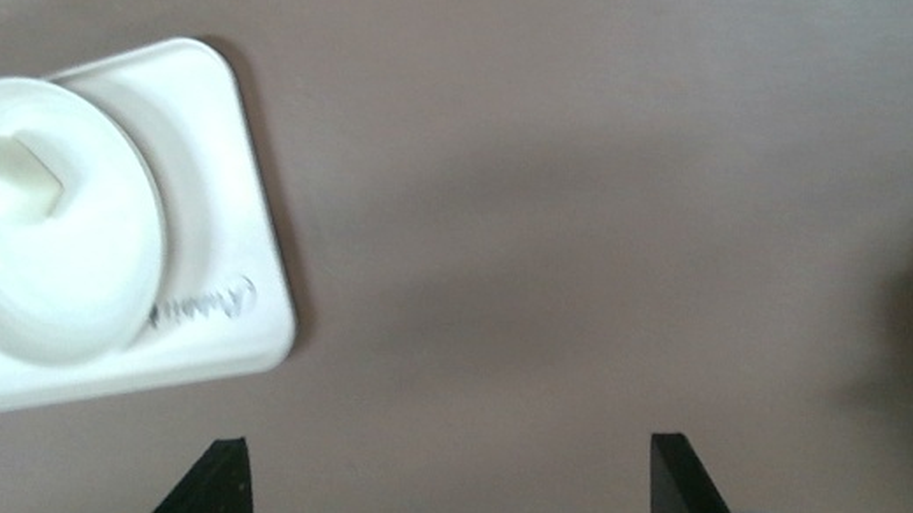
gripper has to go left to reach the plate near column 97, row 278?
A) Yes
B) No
A
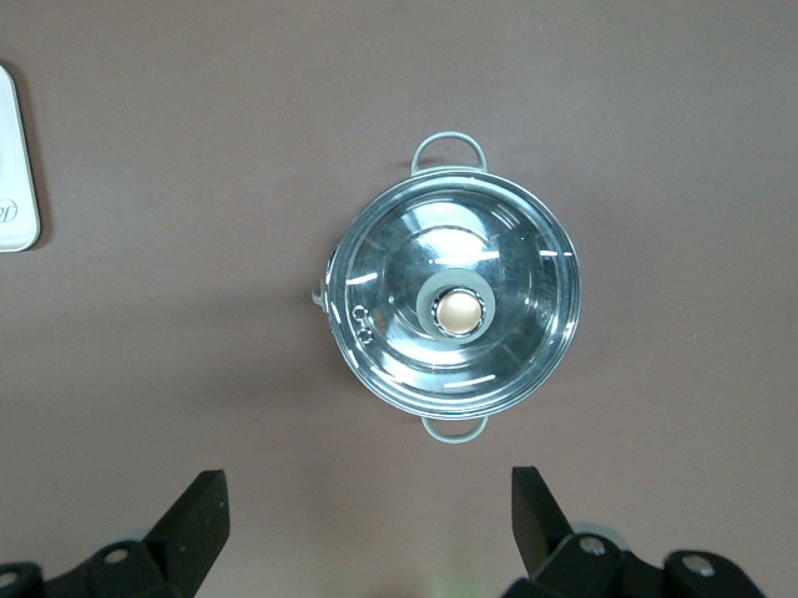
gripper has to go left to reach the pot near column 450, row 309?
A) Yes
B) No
B
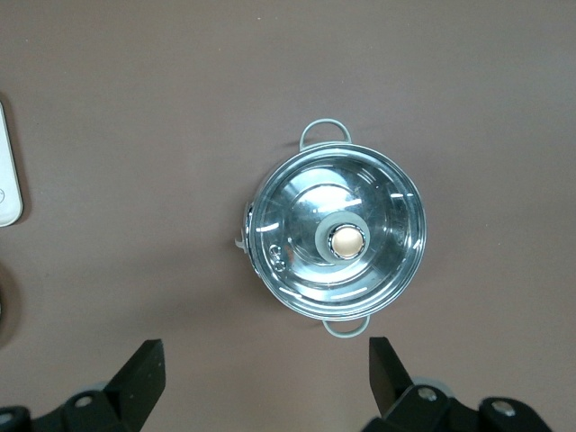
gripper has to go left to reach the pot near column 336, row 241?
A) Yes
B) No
B
